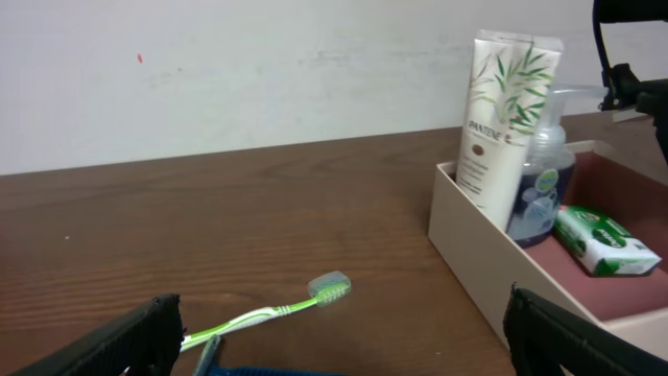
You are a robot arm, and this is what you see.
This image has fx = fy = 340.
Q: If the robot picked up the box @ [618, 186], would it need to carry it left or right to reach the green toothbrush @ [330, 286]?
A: Left
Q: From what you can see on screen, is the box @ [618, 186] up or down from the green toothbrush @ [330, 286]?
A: Up
